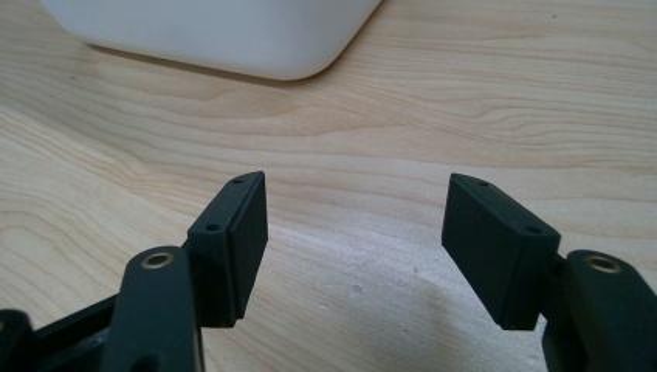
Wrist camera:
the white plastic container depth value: 170 millimeters
